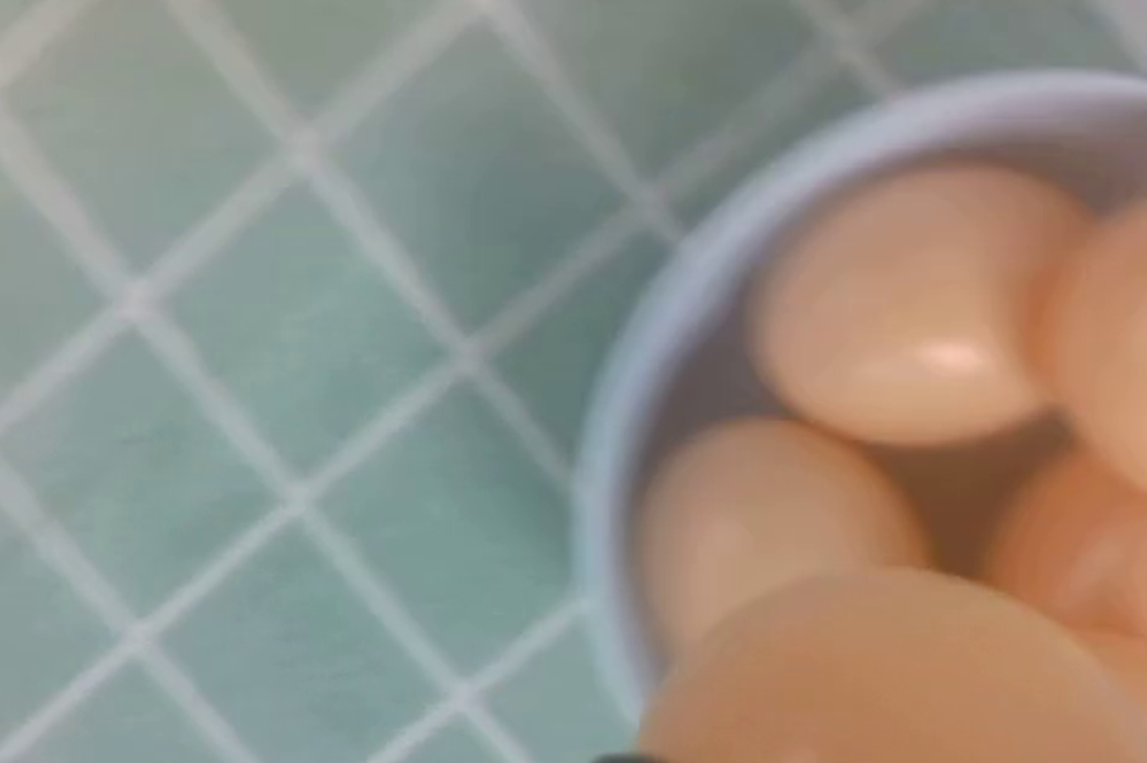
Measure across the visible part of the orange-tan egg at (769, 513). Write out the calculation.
Actual size ≈ 3.8 cm
Endpoints: (638, 559), (881, 474)
Size in pixels = sqrt((881 - 638)^2 + (559 - 474)^2) = 257 px
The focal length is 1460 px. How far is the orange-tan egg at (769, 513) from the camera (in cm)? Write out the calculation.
Depth = focal length * actual size / size in pixels = 1460 * 3.8 / 257 = 21.6 cm
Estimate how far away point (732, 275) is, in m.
0.227
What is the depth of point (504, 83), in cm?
25.8
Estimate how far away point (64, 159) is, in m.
0.269
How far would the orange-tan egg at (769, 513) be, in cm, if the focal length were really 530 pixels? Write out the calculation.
Depth = focal length * actual size / size in pixels = 530 * 3.8 / 257 = 7.8 cm
